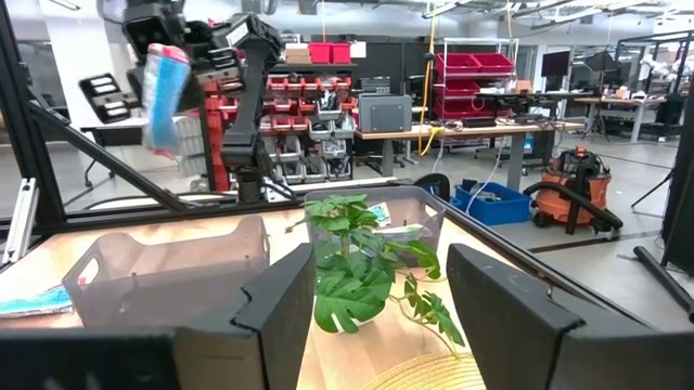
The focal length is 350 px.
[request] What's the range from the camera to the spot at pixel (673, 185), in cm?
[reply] 216.1 cm.
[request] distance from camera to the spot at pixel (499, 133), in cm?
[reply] 251.9 cm.
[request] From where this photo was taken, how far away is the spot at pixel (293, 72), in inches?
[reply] 90.3 in.
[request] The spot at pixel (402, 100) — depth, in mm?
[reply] 2269 mm.
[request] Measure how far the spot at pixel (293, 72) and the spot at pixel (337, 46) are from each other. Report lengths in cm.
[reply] 34.7 cm.
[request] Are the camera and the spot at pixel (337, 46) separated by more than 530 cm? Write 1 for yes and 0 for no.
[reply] 0
